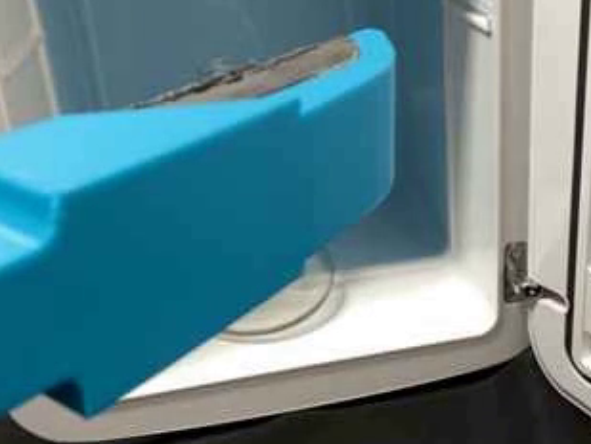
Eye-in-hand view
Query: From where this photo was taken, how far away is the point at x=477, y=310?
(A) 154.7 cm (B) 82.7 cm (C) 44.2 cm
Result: C
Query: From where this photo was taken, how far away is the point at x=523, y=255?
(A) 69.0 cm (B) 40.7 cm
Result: B
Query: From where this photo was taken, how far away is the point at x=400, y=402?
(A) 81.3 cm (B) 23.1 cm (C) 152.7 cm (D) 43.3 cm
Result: D
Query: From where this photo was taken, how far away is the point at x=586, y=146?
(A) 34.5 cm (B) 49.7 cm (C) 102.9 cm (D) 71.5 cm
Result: A
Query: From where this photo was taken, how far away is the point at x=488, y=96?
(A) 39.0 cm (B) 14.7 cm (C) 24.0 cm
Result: A
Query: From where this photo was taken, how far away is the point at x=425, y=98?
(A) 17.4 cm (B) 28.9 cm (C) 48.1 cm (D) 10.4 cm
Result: C
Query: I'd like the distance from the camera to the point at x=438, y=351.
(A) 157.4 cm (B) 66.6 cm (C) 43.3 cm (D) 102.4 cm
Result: C
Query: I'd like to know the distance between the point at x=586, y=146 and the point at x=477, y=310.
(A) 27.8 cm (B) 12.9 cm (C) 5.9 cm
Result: B
